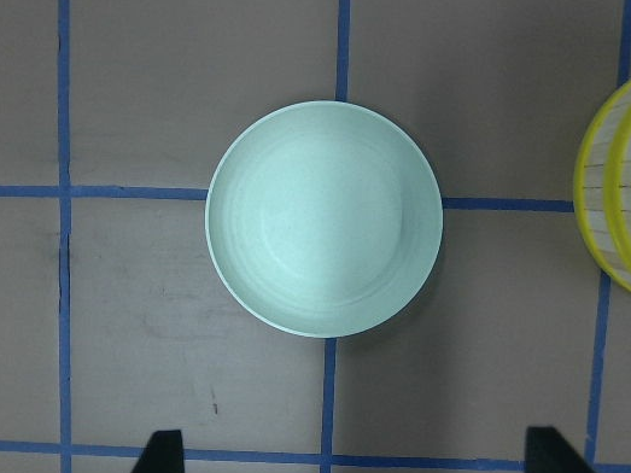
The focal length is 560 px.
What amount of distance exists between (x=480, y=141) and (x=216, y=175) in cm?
23.0

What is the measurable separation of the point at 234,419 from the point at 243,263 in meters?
0.15

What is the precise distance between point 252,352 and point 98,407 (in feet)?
0.50

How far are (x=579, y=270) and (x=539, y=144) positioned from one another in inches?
4.66

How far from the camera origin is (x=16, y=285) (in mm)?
503

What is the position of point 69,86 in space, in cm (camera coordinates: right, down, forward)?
(-21.6, -13.2, 48.7)

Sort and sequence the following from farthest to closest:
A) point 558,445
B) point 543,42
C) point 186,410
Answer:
point 186,410, point 543,42, point 558,445

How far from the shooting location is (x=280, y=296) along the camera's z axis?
49.6cm

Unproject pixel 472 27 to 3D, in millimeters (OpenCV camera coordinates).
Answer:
(134, -180, 480)

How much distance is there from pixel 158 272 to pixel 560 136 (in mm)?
374

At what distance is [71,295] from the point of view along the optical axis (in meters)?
0.50

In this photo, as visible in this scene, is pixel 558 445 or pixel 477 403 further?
pixel 477 403

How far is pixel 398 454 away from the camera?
20.29 inches

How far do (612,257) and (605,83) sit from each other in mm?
152

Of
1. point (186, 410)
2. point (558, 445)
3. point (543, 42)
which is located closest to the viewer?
point (558, 445)

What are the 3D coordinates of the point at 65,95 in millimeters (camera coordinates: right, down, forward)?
(-219, -124, 488)

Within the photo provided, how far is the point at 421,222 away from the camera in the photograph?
0.48 metres

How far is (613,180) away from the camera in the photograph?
0.42 metres

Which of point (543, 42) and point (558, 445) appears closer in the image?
point (558, 445)

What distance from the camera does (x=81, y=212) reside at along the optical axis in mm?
497

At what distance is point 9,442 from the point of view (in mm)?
516

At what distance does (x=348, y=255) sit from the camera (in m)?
0.50

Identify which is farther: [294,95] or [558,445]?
[294,95]
